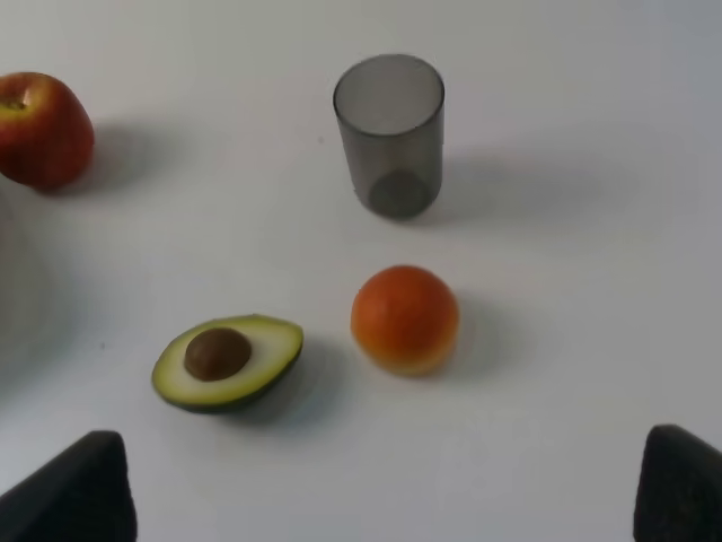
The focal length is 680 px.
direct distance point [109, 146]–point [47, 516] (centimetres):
51
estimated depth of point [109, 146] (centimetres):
55
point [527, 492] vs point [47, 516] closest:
point [47, 516]
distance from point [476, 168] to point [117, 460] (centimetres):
43
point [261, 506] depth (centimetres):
40
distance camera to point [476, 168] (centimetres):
51
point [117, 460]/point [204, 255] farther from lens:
point [204, 255]
